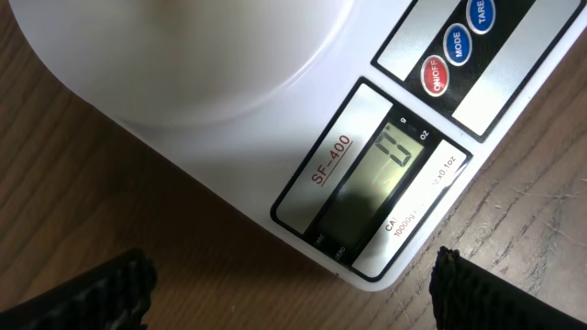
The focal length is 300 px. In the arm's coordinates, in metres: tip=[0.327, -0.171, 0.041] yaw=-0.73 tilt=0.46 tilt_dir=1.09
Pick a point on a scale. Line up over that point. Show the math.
Scale: at (333, 106)
Where the gripper would land: (301, 246)
Gap right in the picture ≈ 0.012 m
Gap up in the picture ≈ 0.057 m
Picture right, in the arm's axes = (cos(yaw), sin(yaw)) = (cos(-0.73), sin(-0.73)) = (0.745, -0.667)
Picture up, in the arm's axes = (-sin(yaw), cos(yaw)) = (0.667, 0.745)
Move = gap right × picture right + gap up × picture up = 0.012 × (0.745, -0.667) + 0.057 × (0.667, 0.745) = (0.047, 0.034) m
New position = tip + move = (0.327, -0.171) + (0.047, 0.034) = (0.374, -0.137) m
Distance to move = √(0.047² + 0.034²) = 0.058 m
Already lined up (within 0.02 m)? 0.058 ≥ 0.02, so no
